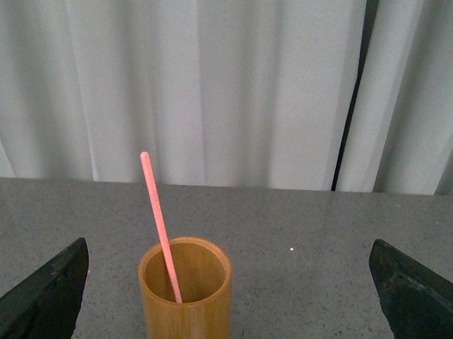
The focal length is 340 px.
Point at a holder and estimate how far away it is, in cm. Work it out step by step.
Location: (184, 327)
Edge pixels: (143, 305), (230, 305)
Apparent span = 230 - 143 = 87 px
Physical span: about 7.1 cm
Depth = focal length * physical span / apparent span = 340 * 7.1 / 87 = 27.7 cm
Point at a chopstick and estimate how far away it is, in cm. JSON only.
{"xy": [155, 209], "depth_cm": 30.7}
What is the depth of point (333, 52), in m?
0.500
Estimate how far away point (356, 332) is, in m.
0.375
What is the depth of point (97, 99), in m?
0.571
